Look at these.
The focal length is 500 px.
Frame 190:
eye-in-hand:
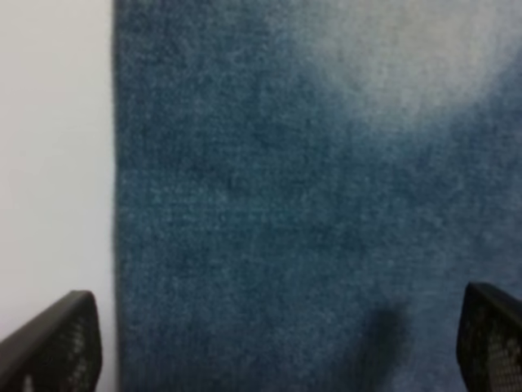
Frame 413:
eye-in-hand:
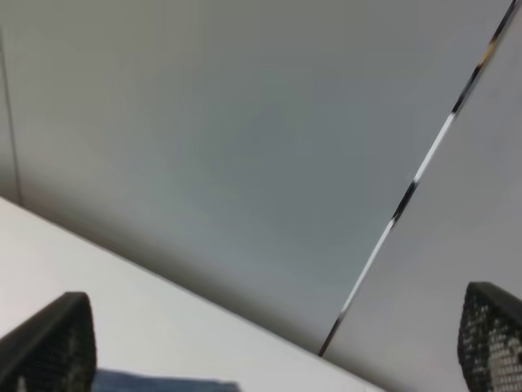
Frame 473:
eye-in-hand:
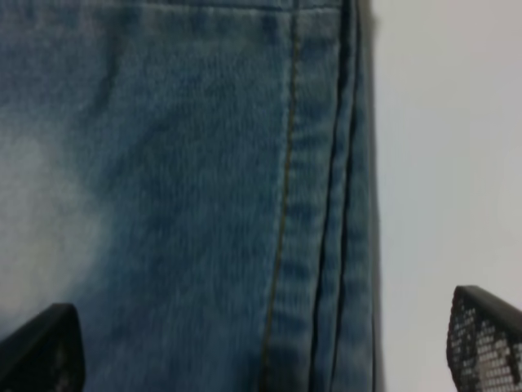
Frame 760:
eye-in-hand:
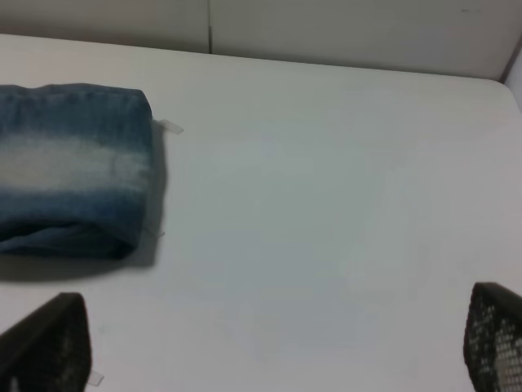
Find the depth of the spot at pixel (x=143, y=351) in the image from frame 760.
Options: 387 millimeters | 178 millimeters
387 millimeters
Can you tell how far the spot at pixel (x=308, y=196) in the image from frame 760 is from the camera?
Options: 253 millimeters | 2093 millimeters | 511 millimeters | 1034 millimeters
511 millimeters
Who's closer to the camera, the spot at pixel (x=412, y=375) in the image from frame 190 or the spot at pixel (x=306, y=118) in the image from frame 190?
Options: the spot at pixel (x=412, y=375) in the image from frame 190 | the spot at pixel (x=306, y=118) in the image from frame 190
the spot at pixel (x=306, y=118) in the image from frame 190
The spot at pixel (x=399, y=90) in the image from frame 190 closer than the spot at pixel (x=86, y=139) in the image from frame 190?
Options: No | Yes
No
